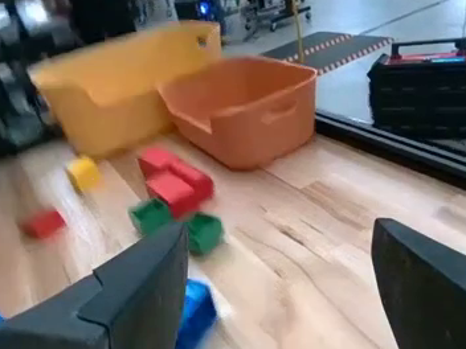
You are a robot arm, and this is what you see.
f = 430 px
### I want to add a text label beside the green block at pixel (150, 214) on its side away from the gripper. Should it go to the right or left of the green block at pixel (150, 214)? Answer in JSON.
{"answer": "left"}

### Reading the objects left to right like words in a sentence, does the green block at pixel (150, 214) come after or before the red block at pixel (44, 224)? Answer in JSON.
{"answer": "after"}

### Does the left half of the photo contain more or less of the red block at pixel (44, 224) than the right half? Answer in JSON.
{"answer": "more"}

